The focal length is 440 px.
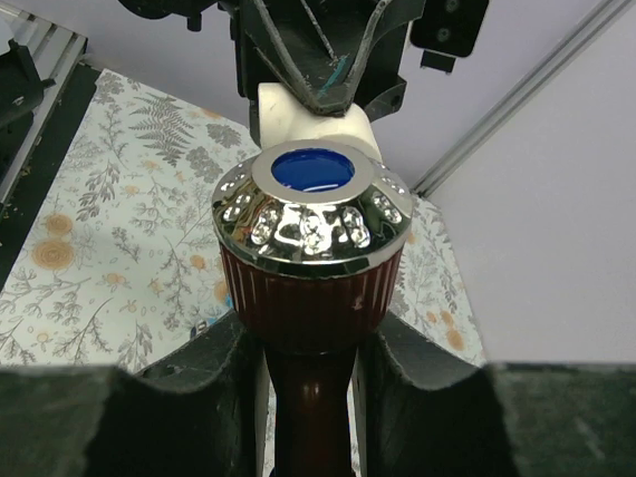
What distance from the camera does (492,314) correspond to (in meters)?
0.78

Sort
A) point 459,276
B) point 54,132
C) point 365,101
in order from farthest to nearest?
point 459,276
point 54,132
point 365,101

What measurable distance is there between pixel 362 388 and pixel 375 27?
0.550ft

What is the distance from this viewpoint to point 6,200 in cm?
48.1

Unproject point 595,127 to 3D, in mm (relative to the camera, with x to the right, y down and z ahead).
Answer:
(444, -178, 693)

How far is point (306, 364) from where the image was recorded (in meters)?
0.10

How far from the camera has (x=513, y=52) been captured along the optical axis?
0.77 meters

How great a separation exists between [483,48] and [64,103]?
2.233ft

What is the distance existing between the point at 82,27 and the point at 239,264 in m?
0.78

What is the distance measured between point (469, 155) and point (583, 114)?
0.24 meters

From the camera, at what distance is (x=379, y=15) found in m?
0.20

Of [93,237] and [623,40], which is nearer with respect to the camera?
[93,237]

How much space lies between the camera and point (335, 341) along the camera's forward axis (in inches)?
3.55

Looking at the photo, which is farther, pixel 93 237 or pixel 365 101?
pixel 93 237

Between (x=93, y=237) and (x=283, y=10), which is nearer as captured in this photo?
(x=283, y=10)

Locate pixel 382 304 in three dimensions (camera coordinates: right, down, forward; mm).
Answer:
(13, 14, 91)

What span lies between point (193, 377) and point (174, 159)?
0.62 m

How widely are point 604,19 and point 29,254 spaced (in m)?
0.90

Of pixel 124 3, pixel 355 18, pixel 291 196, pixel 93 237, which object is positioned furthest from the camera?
pixel 93 237

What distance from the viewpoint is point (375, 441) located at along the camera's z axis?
8.8 cm

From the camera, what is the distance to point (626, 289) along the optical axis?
594 millimetres

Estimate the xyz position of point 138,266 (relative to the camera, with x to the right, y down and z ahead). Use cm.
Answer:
(-21.2, 3.4, 51.6)

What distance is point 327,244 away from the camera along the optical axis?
7.4 centimetres
